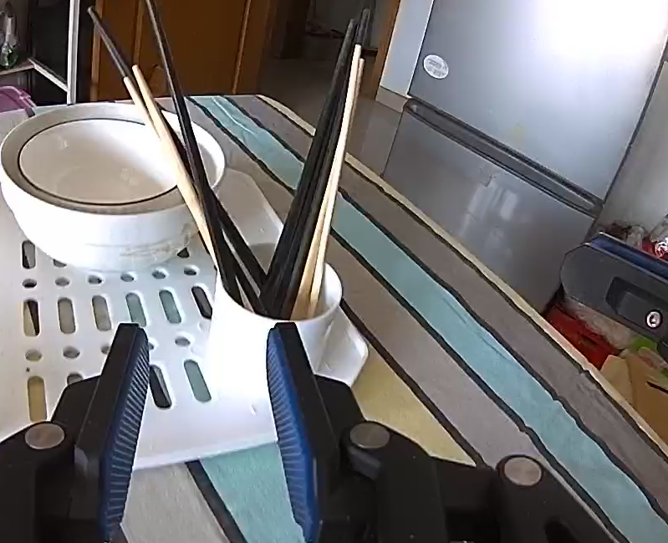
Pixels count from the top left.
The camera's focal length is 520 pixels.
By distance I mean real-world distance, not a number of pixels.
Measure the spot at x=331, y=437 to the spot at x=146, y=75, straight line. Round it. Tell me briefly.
~172 cm

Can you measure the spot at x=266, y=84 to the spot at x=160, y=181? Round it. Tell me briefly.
Around 260 cm.

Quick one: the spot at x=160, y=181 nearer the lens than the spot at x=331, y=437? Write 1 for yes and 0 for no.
0

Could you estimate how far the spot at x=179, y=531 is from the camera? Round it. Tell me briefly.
Around 22 cm.

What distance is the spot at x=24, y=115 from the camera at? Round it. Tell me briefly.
The depth is 46 cm.

